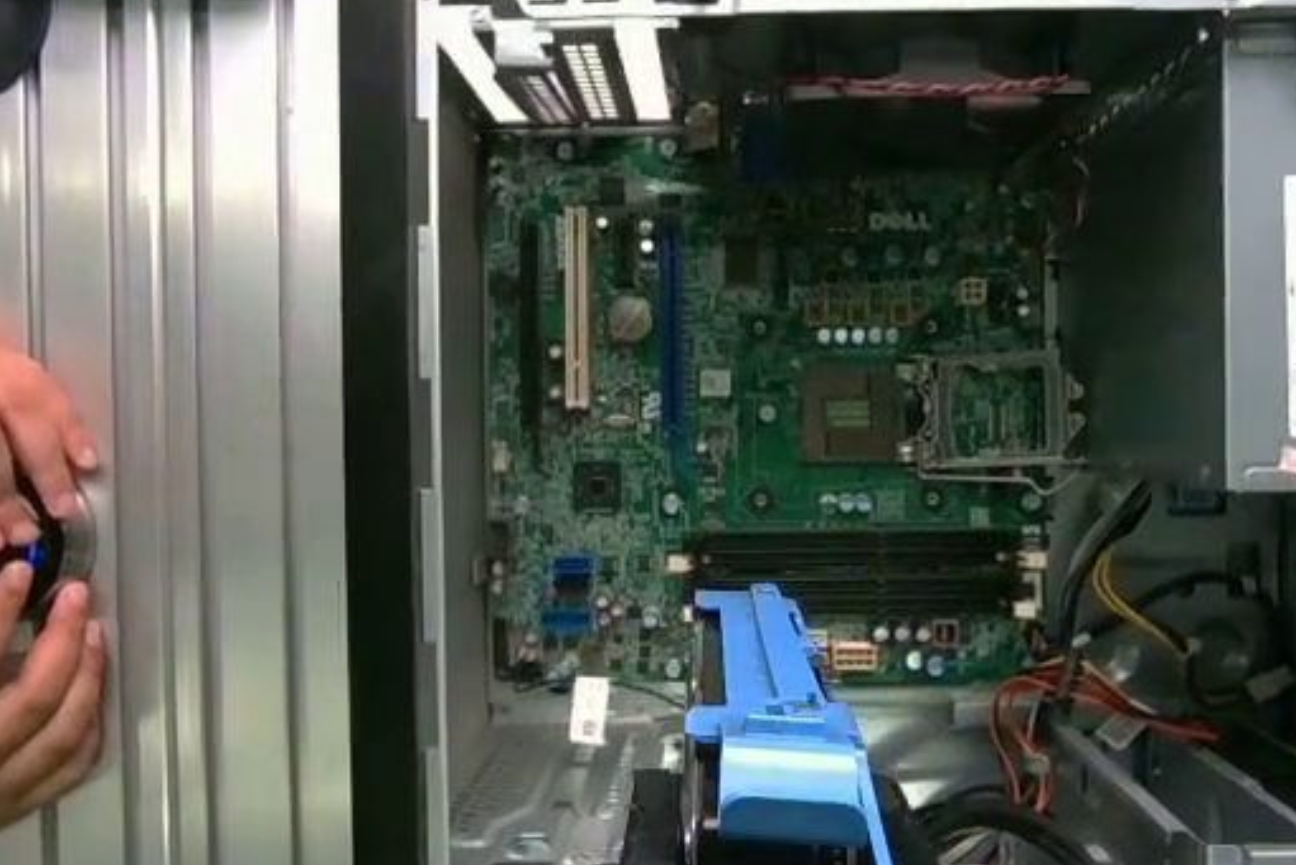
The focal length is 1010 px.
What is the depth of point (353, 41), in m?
0.283
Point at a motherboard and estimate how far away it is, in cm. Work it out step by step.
Pixel: (792, 386)
Edge pixels: (490, 410), (1069, 410)
Apparent size = 1069 − 490 = 579 px
True size ≈ 24.3 cm
Depth = focal length × true size ÷ apparent size = 1010 × 24.3 ÷ 579 = 42.4 cm
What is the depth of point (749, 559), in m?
0.431
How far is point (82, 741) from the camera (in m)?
0.445
